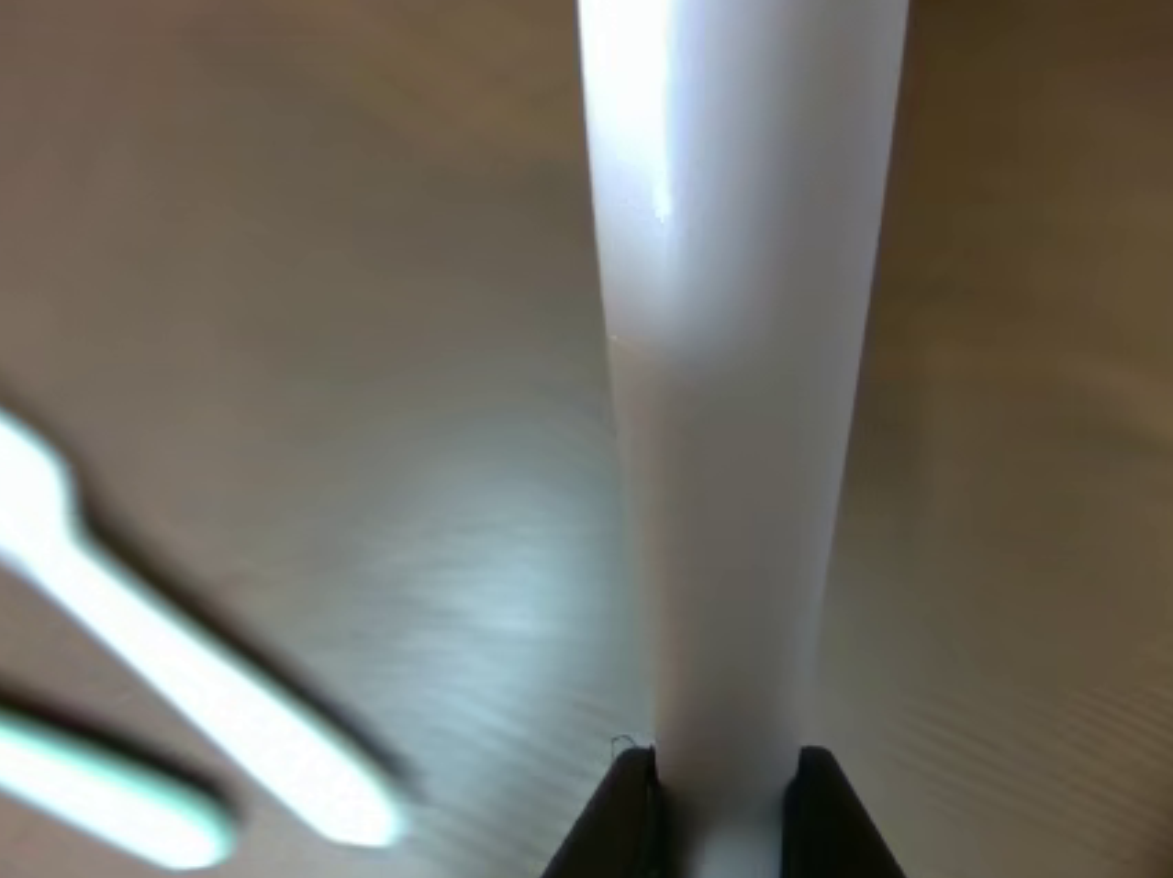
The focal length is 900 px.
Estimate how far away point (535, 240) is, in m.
0.212
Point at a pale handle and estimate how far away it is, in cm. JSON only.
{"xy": [304, 758], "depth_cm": 23.4}
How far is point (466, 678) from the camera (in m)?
0.235
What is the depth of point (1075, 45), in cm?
20.3
